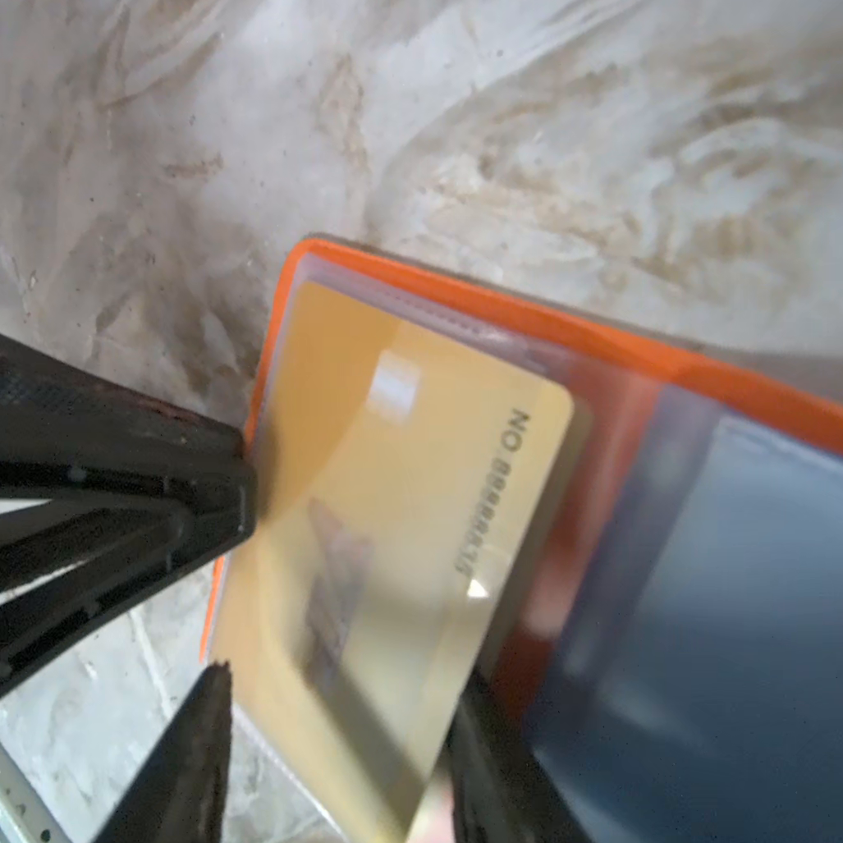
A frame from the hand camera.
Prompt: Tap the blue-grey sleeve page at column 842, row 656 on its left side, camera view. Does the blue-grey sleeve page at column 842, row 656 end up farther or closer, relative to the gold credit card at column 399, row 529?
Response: farther

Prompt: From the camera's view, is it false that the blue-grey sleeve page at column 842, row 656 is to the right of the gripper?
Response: no

